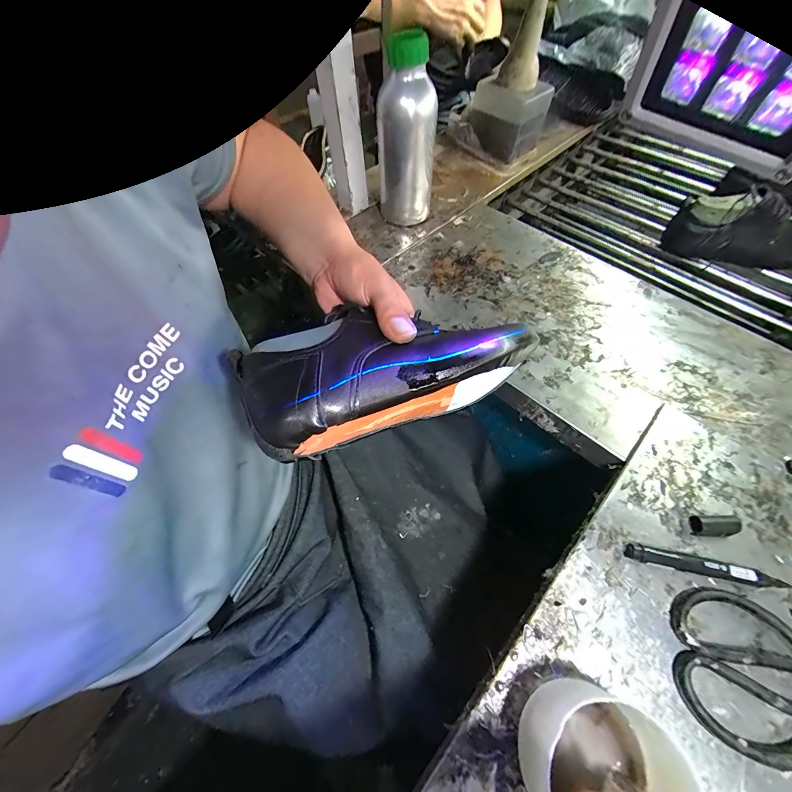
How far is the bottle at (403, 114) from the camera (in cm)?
51.5
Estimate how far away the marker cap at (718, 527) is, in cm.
31.7
